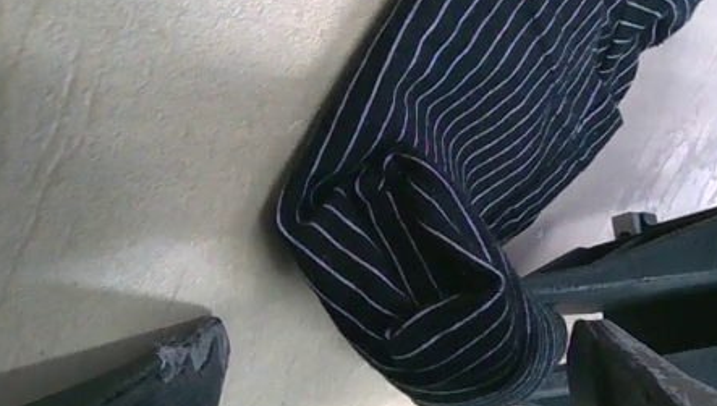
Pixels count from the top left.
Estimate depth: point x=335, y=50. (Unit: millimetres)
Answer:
About 147 millimetres
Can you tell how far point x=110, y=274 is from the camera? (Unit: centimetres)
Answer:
About 12.9 centimetres
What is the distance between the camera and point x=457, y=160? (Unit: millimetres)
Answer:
About 178 millimetres
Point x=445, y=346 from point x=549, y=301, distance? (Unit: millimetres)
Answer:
About 57 millimetres
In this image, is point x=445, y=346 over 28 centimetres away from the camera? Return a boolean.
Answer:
False
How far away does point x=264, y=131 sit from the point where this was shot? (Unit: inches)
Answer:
About 5.6 inches
